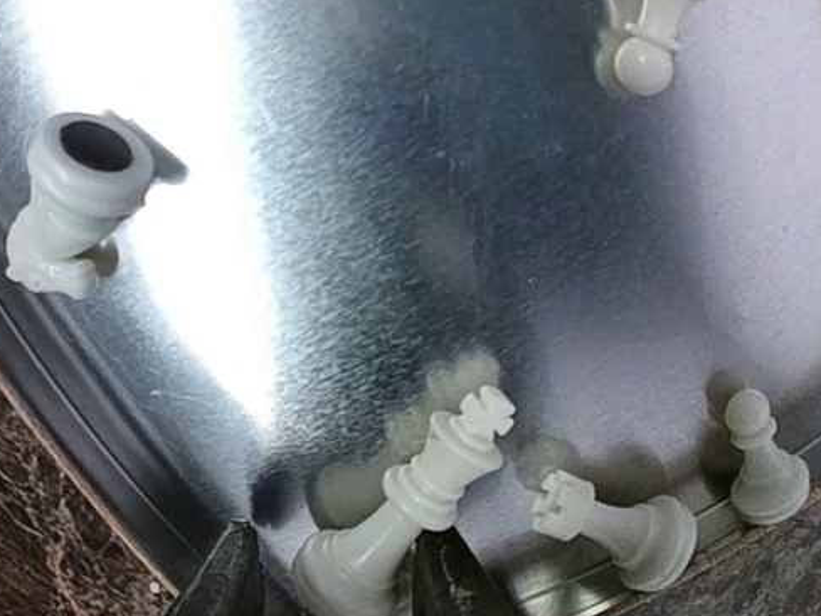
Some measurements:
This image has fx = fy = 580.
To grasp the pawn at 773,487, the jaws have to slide right.
